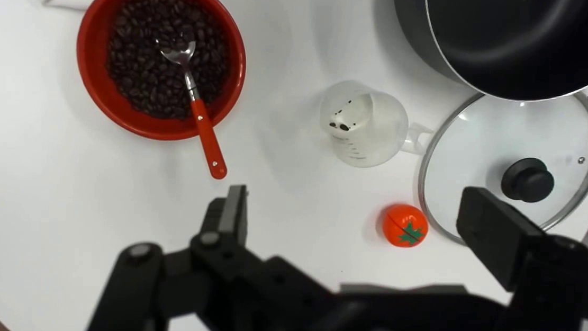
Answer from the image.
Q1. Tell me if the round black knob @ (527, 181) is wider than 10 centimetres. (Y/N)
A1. N

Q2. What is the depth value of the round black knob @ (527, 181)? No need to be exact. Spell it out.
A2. forty-nine centimetres

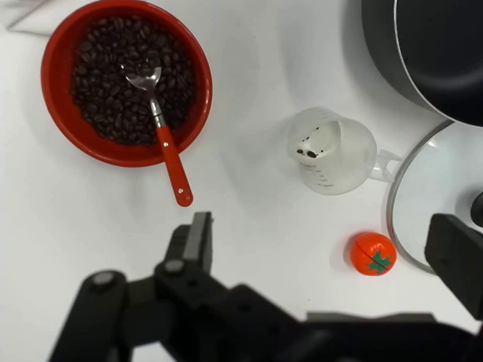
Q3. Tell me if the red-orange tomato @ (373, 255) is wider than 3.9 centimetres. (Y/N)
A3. Y

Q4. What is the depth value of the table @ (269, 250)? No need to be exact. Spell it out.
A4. fifty-four centimetres

